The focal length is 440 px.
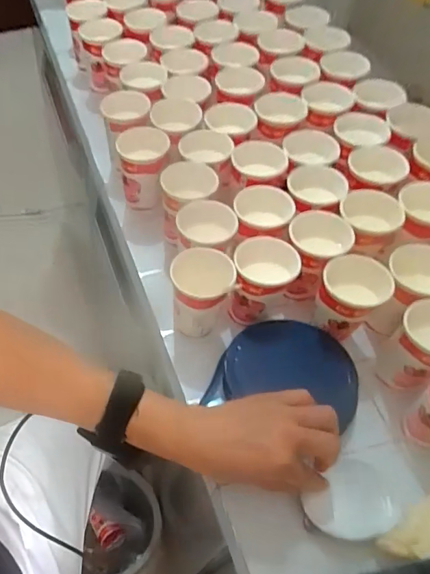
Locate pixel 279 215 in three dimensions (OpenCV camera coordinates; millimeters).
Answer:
(63, -69, 585)

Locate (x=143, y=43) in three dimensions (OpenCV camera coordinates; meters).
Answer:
(-0.134, -0.364, 0.828)

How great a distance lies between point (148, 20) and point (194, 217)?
0.456 metres

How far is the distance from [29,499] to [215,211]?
41.9 centimetres

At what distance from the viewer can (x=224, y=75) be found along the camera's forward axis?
77.1cm

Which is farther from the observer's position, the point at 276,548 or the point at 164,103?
the point at 164,103

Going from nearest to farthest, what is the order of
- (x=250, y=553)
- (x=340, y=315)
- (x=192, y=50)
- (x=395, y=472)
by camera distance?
(x=250, y=553) < (x=395, y=472) < (x=340, y=315) < (x=192, y=50)

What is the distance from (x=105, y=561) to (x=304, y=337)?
0.659m

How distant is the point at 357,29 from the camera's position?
100.8cm

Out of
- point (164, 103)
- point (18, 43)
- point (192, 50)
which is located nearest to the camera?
point (164, 103)

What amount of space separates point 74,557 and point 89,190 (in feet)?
2.032

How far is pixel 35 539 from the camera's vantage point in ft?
1.461

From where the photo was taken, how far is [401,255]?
56.6 centimetres

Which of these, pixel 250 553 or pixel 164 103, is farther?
pixel 164 103

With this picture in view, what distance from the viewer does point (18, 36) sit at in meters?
2.491

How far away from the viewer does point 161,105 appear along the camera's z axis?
709 mm

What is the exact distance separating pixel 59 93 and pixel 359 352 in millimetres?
777

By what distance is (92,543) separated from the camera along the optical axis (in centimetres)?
81.6

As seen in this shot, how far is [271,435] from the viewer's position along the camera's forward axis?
0.368 m

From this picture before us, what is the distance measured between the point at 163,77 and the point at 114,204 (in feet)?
0.652

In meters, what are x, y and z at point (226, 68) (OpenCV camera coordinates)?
(-0.003, -0.293, 0.775)

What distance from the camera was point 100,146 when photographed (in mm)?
883

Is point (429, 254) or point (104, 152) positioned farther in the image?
point (104, 152)
